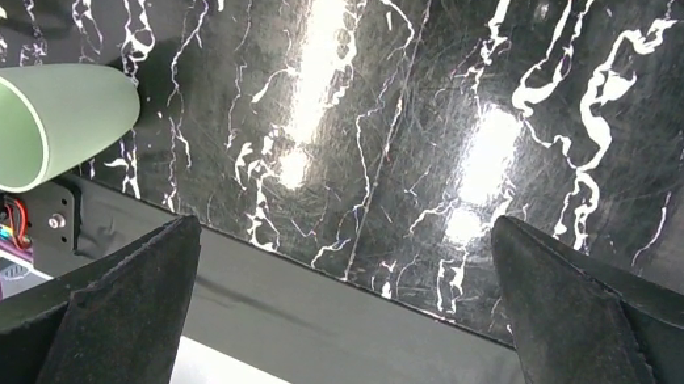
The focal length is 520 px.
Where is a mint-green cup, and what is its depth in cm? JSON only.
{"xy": [11, 110], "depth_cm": 35.3}
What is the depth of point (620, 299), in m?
0.084
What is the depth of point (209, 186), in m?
0.414
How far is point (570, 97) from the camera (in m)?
0.314
